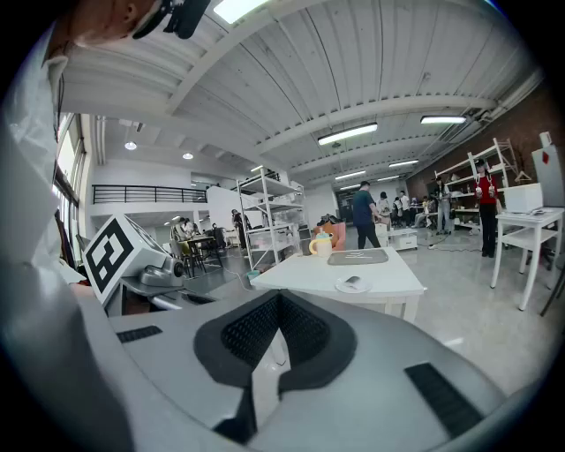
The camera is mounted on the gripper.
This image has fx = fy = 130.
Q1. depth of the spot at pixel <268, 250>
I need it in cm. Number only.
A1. 224.3

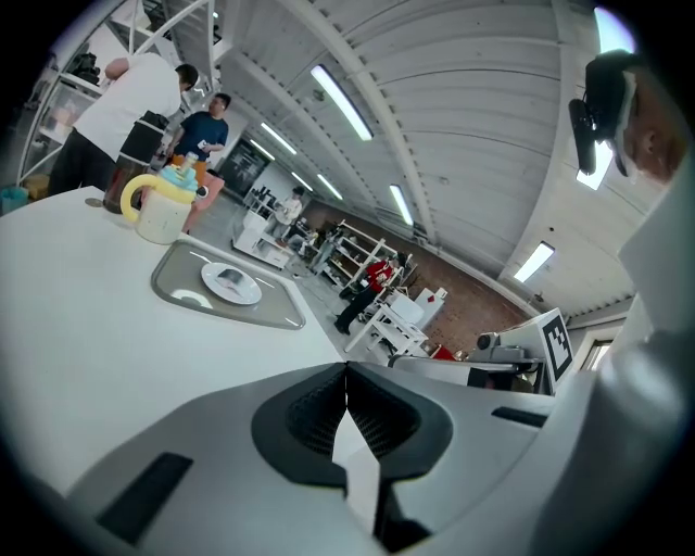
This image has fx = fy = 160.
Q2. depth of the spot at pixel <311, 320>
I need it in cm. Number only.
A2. 54.2

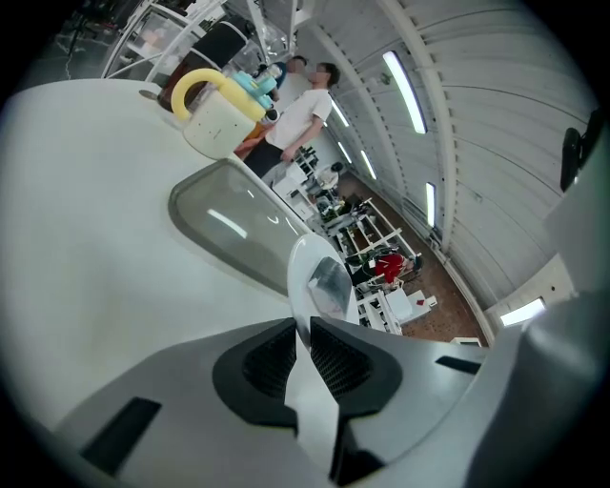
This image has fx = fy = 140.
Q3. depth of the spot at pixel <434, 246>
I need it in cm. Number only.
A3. 314.8

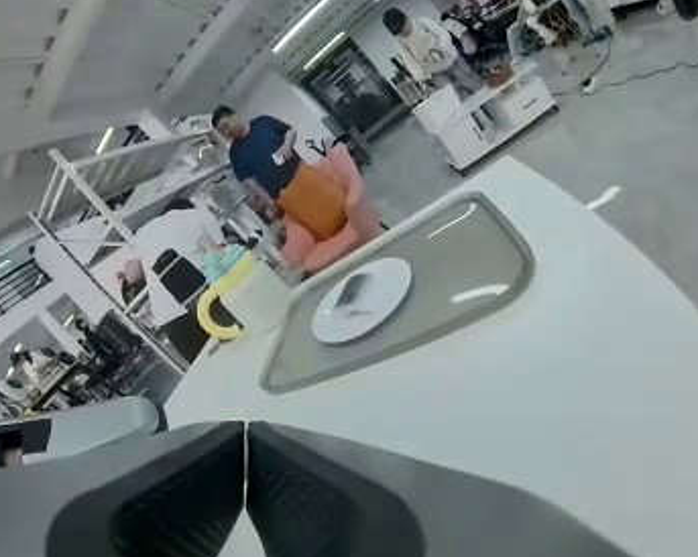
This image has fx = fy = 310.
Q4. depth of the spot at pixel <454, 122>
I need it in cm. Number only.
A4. 236.5

